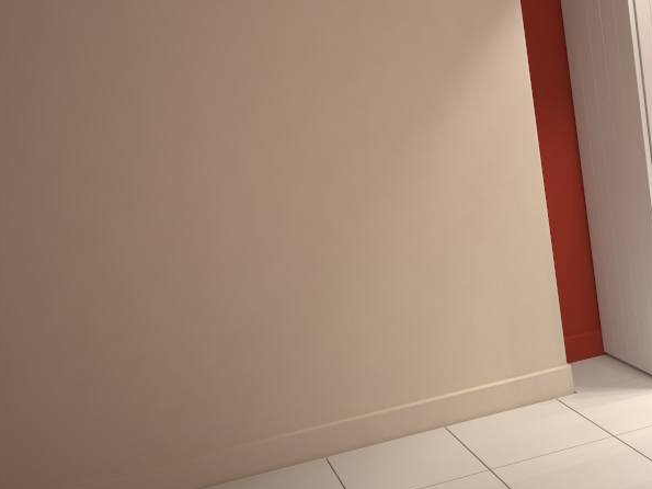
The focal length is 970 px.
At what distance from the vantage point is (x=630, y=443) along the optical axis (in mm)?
4231

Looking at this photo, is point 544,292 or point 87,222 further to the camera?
point 544,292

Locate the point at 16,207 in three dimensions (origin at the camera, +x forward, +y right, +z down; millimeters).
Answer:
(4306, -1323, -162)

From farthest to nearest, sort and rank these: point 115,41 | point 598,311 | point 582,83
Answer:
point 598,311
point 582,83
point 115,41

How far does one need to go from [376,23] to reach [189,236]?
1.31 metres

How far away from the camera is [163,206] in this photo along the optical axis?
14.5 ft

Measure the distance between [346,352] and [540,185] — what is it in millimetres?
1271

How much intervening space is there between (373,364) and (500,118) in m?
1.35

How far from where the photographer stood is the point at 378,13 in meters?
4.52

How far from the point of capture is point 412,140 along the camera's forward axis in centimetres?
463

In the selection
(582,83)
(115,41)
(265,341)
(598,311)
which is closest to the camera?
(115,41)

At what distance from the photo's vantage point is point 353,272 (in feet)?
15.3

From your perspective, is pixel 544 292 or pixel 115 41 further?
pixel 544 292

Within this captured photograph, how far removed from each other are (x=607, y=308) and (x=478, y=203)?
1.13 m

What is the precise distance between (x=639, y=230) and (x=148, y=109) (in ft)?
8.06

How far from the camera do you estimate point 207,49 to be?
438cm

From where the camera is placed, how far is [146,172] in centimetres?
440

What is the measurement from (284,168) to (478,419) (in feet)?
5.17

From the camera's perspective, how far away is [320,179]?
4.57m

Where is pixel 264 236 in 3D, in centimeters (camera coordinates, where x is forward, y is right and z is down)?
(455, -28, -4)

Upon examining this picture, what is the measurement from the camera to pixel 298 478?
4513 mm

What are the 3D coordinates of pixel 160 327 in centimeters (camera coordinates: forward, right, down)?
(450, -74, 37)

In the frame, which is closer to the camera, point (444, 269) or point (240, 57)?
point (240, 57)
